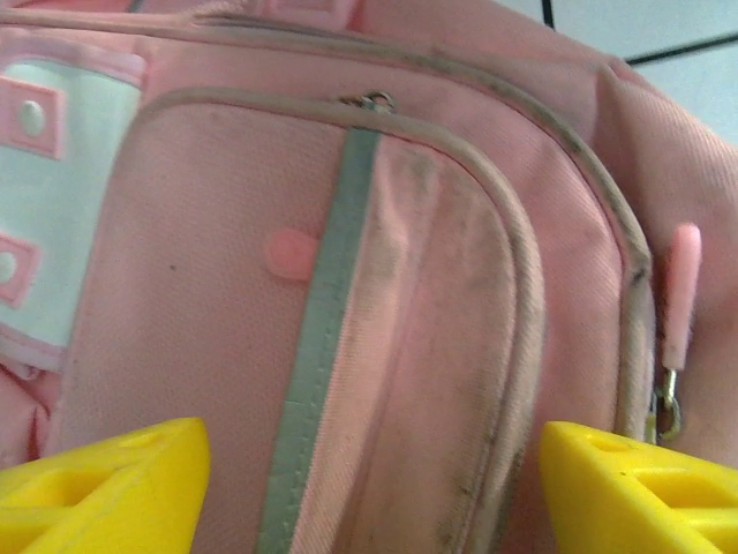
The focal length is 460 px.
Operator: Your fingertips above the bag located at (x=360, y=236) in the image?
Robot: no
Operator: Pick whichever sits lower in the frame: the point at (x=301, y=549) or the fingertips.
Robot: the point at (x=301, y=549)
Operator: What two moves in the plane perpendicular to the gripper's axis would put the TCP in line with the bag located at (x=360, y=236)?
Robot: 0.1in to the left, 1.3in up
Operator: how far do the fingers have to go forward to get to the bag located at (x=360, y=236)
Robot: ~1.3in
